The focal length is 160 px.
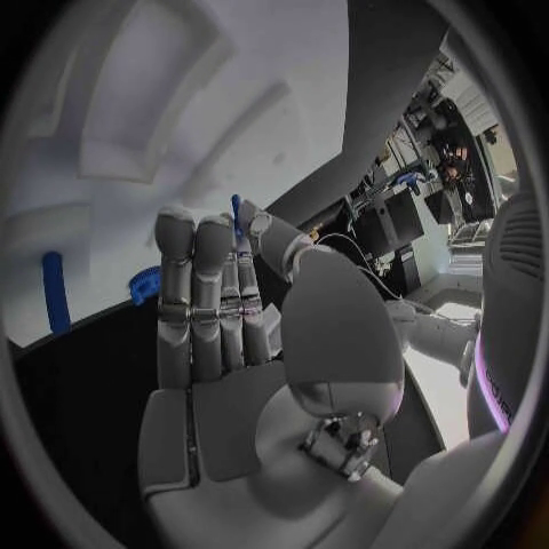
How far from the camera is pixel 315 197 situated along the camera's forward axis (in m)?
0.359

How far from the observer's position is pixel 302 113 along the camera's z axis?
97 mm

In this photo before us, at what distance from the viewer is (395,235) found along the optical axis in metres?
0.829

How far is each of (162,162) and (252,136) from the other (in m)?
0.065

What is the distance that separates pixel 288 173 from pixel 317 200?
0.829 feet

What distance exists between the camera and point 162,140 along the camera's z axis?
0.200 feet

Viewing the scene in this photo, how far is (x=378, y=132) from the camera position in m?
0.168

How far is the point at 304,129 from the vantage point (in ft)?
0.381

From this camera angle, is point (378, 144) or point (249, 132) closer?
point (249, 132)

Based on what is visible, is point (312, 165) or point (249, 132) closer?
point (249, 132)

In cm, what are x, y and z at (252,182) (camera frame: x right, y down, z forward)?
(-1.9, -8.0, 15.6)

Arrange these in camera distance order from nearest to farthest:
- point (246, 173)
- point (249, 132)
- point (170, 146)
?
point (170, 146), point (249, 132), point (246, 173)

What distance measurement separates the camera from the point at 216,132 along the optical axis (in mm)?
79

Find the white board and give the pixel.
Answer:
(229, 93)

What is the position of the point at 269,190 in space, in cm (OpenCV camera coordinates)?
(0.0, -9.1, 19.8)

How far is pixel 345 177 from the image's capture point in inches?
12.79

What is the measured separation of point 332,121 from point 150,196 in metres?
0.173

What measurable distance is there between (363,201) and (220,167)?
116.3cm
